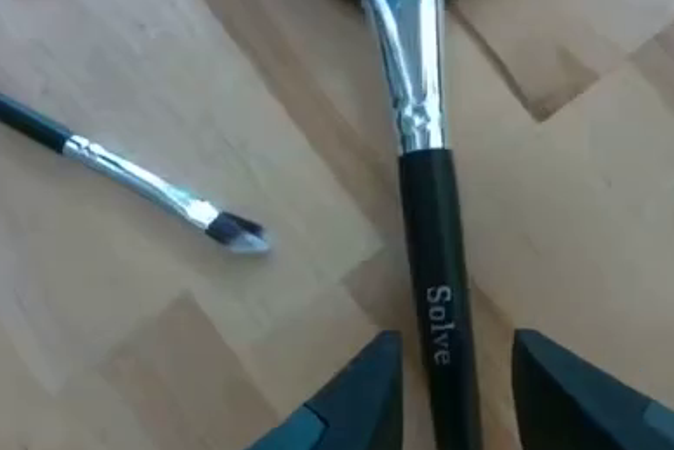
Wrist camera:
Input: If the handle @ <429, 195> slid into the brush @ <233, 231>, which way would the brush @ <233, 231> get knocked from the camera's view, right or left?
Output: left
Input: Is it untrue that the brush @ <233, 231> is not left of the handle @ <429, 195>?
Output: yes
